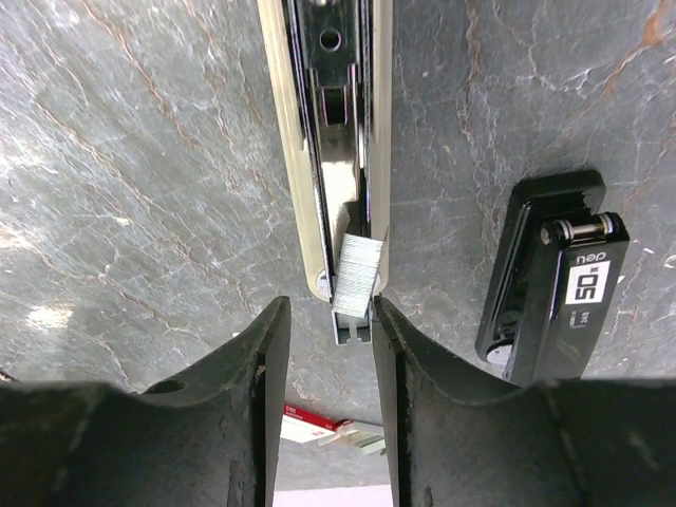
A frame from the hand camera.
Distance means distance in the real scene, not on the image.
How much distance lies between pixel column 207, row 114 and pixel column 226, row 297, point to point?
About 10.1 cm, straight-line.

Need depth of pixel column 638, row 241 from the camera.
18.6 cm.

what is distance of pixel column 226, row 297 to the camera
Roughly 20.3 cm.

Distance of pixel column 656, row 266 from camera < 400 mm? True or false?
True

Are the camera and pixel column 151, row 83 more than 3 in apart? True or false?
True

